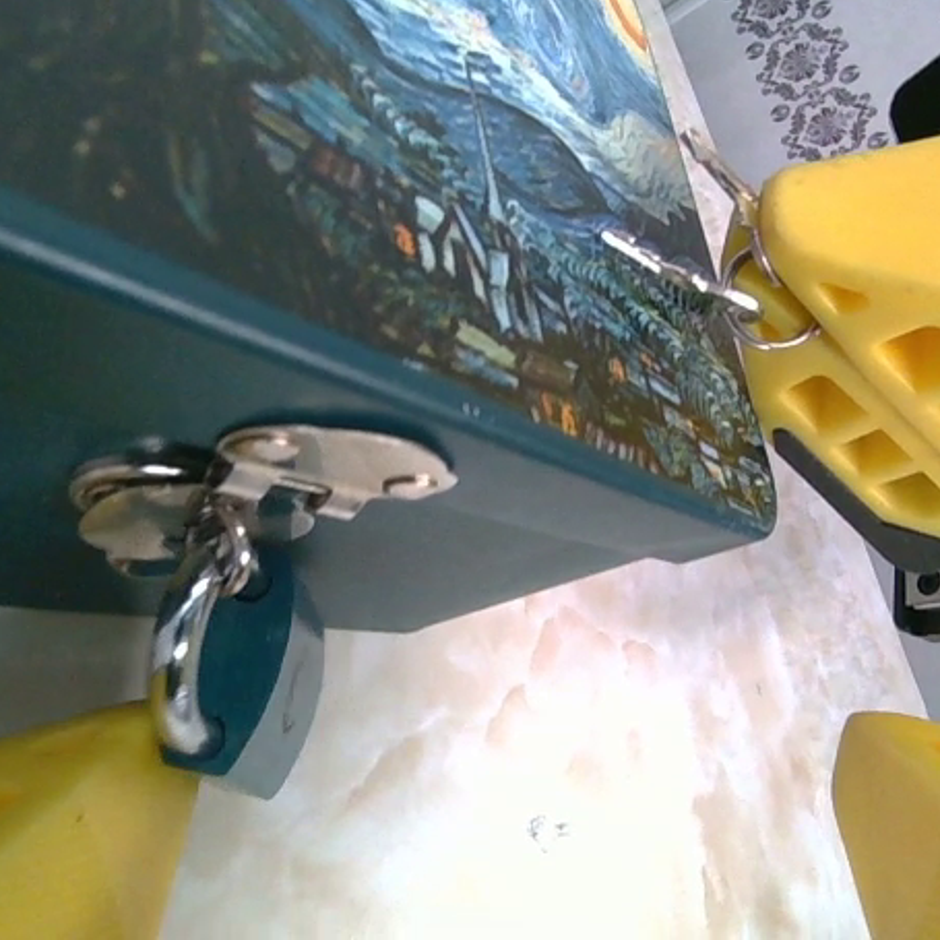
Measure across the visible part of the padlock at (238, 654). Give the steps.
Physical size ~ 2.5 cm
Edge pixels: (192, 770), (281, 550)
Size in the image = sqrt((281 - 192)**2 + (770 - 550)**2) = 237 px
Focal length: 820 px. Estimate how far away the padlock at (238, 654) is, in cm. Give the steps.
Distance = focal length * physical size / size in the image = 820 * 2.5 / 237 = 8.6 cm
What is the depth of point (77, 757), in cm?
7.6
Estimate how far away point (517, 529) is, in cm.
10.2
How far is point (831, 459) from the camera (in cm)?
13.3
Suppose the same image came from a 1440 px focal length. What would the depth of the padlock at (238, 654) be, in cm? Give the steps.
Distance = focal length * physical size / size in the image = 1440 * 2.5 / 237 = 15.2 cm
